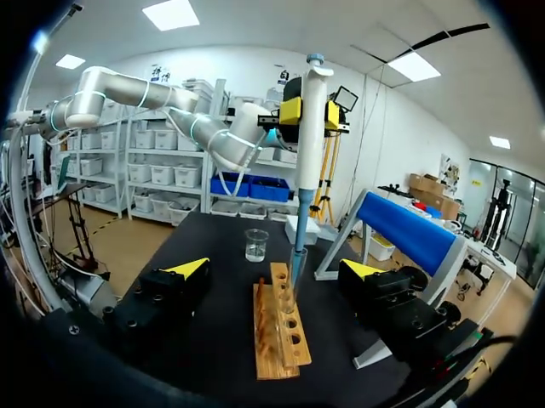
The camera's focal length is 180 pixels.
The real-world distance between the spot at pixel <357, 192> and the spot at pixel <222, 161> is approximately 2.67 meters.
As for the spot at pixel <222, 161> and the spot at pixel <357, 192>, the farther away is the spot at pixel <357, 192>.
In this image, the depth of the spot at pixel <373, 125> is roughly 2.40 meters.
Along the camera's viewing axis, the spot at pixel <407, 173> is 2.70 meters out.
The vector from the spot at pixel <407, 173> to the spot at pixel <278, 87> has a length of 2.72 meters.
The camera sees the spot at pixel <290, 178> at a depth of 2.48 meters.
